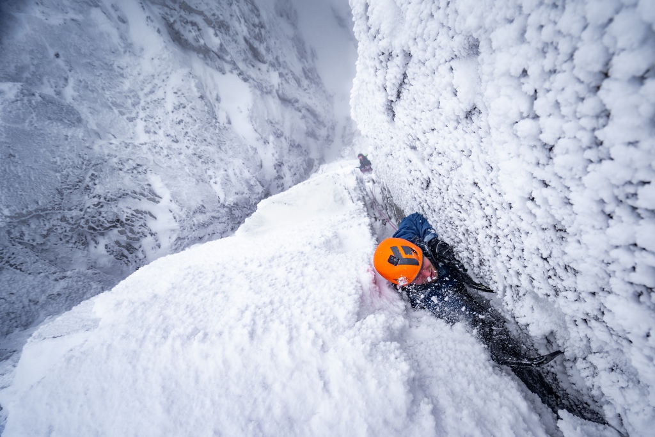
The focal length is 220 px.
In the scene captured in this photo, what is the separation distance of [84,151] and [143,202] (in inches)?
56.4

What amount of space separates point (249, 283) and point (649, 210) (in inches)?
71.4

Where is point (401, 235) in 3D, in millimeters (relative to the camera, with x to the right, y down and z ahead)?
(726, 163, 2139)

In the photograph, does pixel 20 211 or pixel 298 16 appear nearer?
pixel 20 211

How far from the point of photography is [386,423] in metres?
0.85

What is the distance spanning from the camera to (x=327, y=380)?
3.17 feet

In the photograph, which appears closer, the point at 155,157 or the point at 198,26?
the point at 155,157

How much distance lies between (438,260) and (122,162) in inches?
259

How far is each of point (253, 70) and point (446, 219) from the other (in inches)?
327

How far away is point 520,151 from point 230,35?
29.6ft

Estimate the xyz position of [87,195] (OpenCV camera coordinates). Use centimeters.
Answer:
(-511, -49, 462)

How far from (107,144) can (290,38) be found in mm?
8692

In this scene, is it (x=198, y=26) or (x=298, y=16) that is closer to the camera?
(x=198, y=26)

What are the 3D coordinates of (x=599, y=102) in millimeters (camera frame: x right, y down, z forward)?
(693, -295, 555)

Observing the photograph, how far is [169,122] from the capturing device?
553 cm

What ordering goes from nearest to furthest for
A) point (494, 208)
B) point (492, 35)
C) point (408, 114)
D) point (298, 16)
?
point (492, 35) < point (494, 208) < point (408, 114) < point (298, 16)

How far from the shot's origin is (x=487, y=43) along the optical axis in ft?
2.75

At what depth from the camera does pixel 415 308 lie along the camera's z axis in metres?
1.65

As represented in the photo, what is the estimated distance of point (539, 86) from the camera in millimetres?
689

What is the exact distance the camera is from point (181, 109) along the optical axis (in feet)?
18.6

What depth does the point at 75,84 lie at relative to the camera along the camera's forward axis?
15.4 ft

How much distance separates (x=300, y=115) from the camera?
8930 mm

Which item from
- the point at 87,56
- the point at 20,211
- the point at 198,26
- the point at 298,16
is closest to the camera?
the point at 20,211
